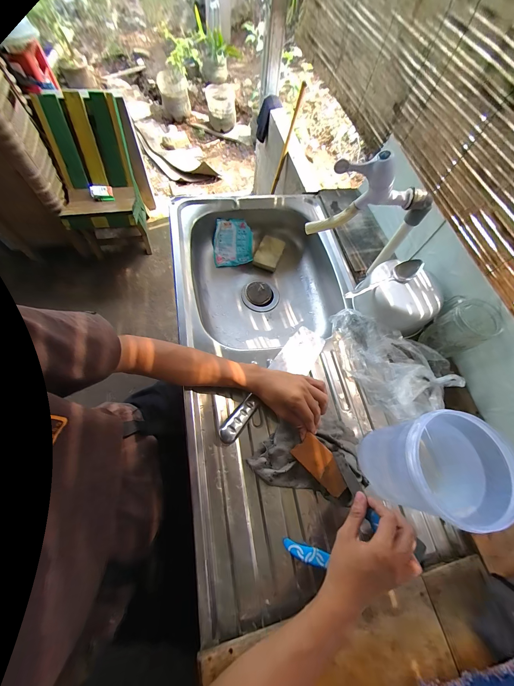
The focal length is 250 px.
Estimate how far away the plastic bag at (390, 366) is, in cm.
51.0
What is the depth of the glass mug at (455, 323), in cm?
48.4
